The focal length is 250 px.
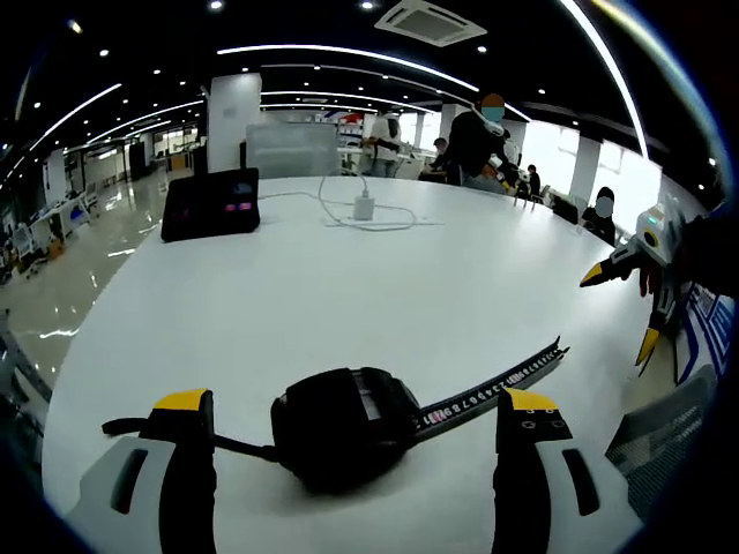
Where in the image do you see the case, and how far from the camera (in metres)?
(348, 424), 0.097 metres

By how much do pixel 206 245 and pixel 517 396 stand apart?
1.653ft

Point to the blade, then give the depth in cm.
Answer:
(491, 390), 18.9 cm

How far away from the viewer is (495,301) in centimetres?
33.3

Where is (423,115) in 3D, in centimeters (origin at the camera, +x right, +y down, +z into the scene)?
(155.8, -436.0, 525.8)

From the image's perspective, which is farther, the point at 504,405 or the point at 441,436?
the point at 441,436

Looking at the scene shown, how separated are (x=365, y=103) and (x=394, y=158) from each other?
415.4cm

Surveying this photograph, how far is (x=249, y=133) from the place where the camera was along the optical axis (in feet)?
2.82

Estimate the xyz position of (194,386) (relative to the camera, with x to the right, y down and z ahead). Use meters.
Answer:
(-0.158, 0.098, 0.172)

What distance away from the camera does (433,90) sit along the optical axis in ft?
13.58

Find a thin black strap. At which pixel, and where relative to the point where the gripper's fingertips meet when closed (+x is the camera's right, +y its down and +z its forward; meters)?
[243, 446], offset (-0.095, 0.066, 0.021)

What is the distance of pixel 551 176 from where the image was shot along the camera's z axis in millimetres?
3735

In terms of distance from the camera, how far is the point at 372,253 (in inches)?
16.58

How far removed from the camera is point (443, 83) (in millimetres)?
3747

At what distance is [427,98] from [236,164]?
503.3cm

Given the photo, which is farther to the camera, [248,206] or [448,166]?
[448,166]

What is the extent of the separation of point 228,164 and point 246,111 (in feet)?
3.44

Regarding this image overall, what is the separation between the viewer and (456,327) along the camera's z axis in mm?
281

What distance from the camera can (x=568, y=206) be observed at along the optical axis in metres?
1.38

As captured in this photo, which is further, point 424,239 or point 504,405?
point 424,239
